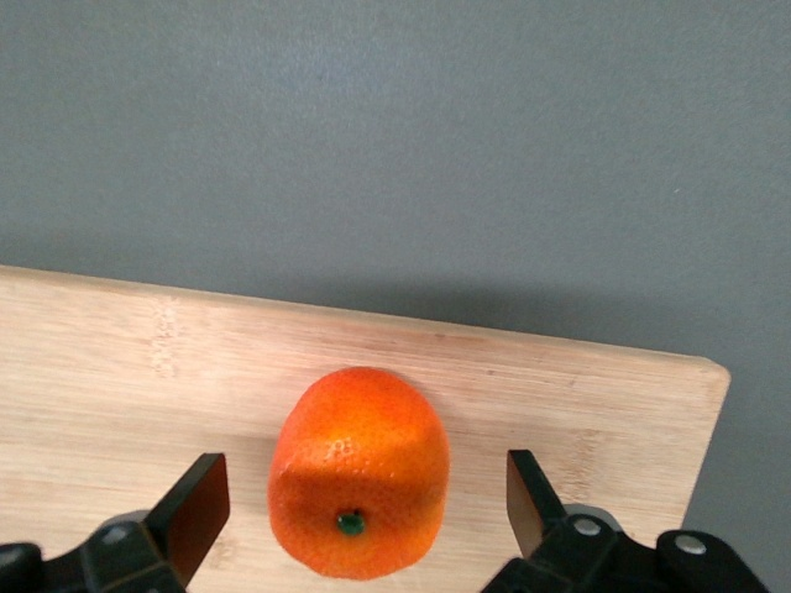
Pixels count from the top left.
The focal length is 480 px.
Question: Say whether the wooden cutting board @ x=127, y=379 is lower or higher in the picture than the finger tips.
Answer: higher

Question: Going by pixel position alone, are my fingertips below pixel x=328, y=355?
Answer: yes

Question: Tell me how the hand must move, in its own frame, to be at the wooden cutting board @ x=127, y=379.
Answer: 10.3 cm to the left, then 2.6 cm up, then 3.7 cm forward

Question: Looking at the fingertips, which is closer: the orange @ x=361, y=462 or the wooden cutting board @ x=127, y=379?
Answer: orange

